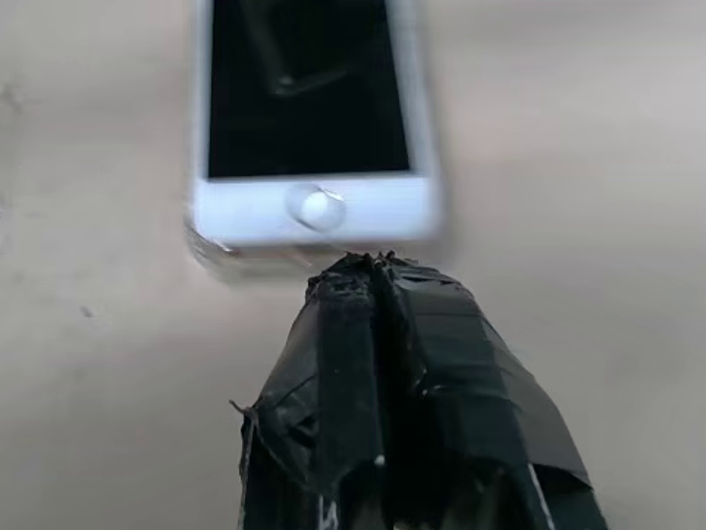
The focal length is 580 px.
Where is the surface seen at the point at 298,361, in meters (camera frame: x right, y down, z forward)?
(-0.006, 0.011, 0.067)

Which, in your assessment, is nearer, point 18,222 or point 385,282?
point 385,282

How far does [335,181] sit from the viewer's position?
0.142 meters

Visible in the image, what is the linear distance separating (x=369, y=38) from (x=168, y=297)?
3.43 inches

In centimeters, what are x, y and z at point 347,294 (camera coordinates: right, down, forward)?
(-0.1, 0.4, 7.6)

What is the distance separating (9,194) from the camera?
13.7 cm

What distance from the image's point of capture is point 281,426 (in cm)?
6.0

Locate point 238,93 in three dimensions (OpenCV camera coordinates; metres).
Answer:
(-0.030, -0.045, 0.147)

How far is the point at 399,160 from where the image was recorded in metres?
0.146

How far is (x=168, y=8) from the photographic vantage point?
0.153 m

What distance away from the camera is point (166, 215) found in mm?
138

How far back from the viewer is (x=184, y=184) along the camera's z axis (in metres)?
0.140

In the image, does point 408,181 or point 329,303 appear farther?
point 408,181

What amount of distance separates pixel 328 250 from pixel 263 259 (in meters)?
0.016

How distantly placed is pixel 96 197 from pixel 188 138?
0.027 m

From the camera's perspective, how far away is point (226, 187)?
139 mm

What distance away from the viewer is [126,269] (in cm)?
13.4

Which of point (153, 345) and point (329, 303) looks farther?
point (153, 345)

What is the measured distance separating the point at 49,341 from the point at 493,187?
0.112m

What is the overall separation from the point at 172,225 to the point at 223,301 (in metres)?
0.023

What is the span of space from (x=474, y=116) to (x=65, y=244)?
108mm
